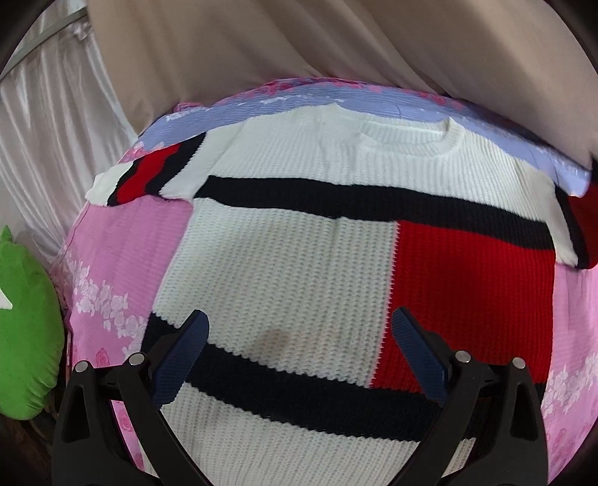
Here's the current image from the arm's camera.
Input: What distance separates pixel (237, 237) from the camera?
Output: 8.1 in.
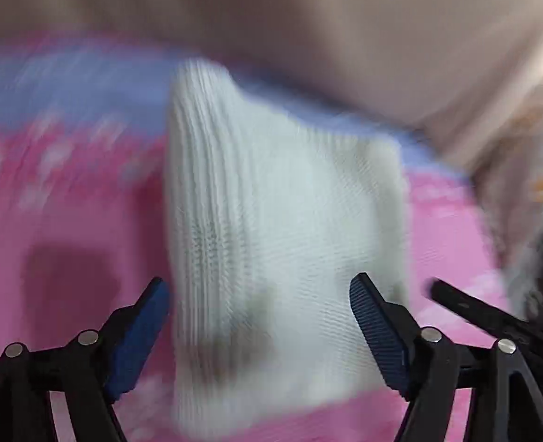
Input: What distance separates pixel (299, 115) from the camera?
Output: 18.8 in.
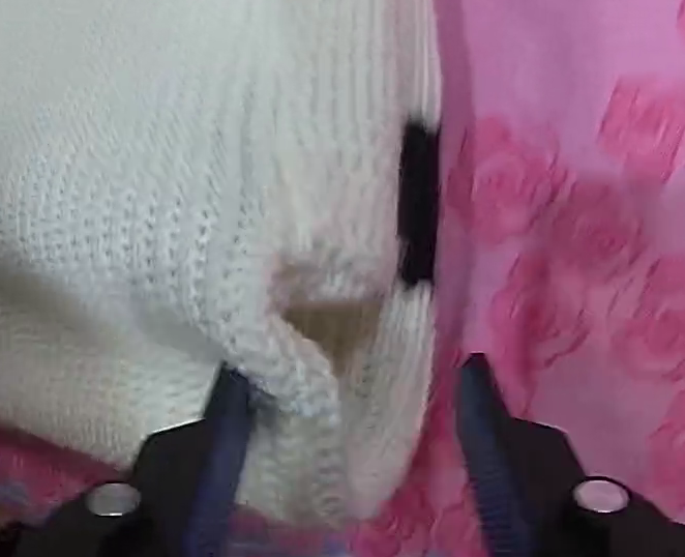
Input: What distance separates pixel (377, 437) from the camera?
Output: 6.0 in.
